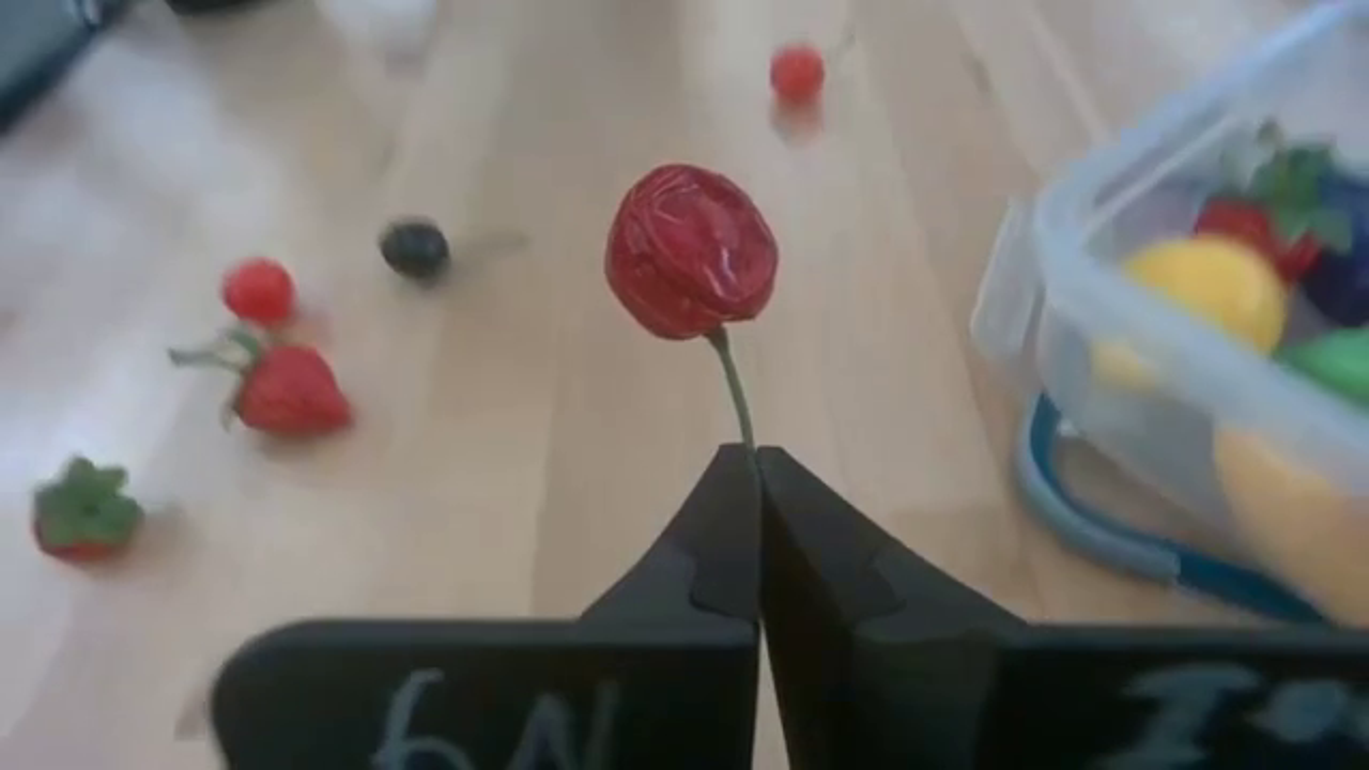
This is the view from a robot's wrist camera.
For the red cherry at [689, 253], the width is 1.0 inches.
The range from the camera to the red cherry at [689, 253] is 4.0 inches.
